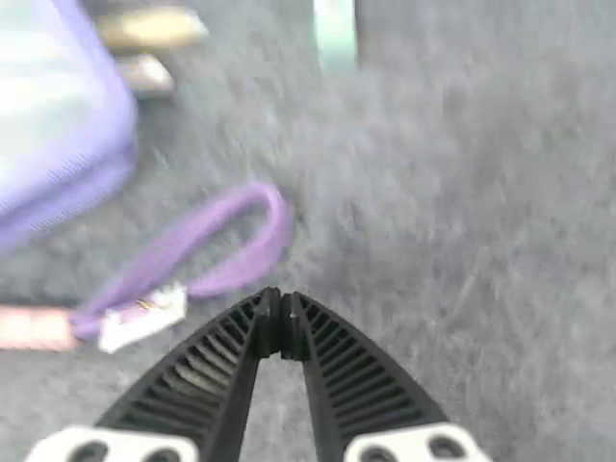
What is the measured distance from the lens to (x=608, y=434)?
149 mm

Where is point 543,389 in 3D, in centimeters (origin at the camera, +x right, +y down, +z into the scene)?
(8.4, 5.7, 15.4)

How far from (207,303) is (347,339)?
8.1 cm

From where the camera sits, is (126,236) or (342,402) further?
(126,236)

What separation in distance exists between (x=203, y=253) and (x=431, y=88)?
0.119m

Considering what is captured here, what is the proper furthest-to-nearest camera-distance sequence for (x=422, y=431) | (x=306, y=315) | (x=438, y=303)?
1. (x=438, y=303)
2. (x=306, y=315)
3. (x=422, y=431)

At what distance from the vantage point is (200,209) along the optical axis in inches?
7.12

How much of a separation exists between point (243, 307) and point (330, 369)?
0.035 meters

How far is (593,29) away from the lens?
0.188 metres

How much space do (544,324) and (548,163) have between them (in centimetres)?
6.4

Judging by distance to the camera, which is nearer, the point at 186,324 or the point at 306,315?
the point at 306,315

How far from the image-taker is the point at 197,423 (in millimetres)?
82

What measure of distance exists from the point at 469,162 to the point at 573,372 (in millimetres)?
86

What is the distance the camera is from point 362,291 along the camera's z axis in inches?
6.61

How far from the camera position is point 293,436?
0.513ft

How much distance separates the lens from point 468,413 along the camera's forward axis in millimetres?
154

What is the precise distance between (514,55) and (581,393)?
0.447ft

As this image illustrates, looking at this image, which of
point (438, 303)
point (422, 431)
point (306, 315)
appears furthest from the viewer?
point (438, 303)

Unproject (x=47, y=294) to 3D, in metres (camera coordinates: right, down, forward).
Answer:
(-0.105, 0.028, 0.180)

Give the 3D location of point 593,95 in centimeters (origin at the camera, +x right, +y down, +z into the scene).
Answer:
(12.0, -5.4, 18.0)

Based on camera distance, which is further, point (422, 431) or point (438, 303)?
point (438, 303)

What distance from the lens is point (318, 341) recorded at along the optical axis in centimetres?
11.0

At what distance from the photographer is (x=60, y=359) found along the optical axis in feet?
0.566
